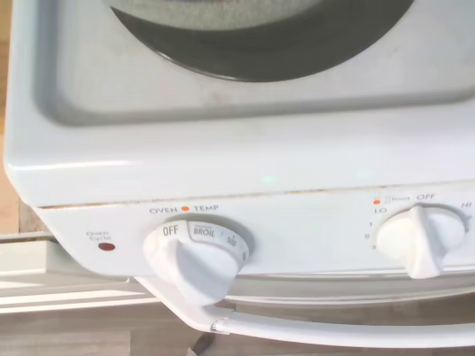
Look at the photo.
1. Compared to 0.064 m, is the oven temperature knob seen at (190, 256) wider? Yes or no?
no
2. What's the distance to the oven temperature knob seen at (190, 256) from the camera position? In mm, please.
Maybe 295 mm.
